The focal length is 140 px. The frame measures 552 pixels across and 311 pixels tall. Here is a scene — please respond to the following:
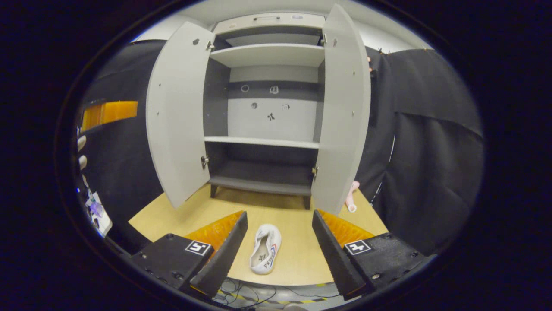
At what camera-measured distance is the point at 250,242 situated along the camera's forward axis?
39.1 centimetres

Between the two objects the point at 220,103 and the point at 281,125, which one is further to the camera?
the point at 281,125

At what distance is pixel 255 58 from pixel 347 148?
0.62m

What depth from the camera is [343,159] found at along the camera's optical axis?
26.3cm

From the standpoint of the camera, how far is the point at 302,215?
54.3 cm

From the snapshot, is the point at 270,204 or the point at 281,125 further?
the point at 281,125

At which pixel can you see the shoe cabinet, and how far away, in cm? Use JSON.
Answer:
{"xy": [267, 116], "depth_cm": 73.3}

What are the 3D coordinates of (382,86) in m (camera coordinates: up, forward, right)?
(0.653, 0.713, 0.845)

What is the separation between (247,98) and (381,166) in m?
1.23

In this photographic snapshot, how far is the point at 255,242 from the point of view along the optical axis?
1.173 feet

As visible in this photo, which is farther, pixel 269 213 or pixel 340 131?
pixel 269 213

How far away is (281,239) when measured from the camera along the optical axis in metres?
0.42

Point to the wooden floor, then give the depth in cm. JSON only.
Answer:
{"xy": [297, 255], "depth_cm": 34.5}

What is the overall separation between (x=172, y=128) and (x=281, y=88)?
1.904ft

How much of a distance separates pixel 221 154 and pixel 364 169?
43.93 inches

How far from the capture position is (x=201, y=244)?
0.07 m

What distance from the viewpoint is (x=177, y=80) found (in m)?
0.28

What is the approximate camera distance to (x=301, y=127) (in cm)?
73.4

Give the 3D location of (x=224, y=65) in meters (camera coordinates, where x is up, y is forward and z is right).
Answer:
(0.563, 0.539, -0.279)
